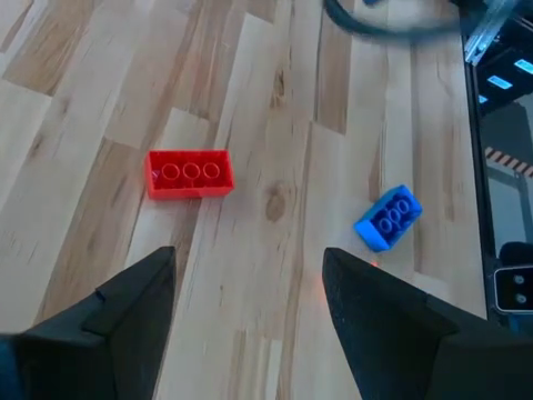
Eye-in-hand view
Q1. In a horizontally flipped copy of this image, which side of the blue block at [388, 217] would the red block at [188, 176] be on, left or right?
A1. right

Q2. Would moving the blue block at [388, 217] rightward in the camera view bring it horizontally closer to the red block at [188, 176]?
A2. no

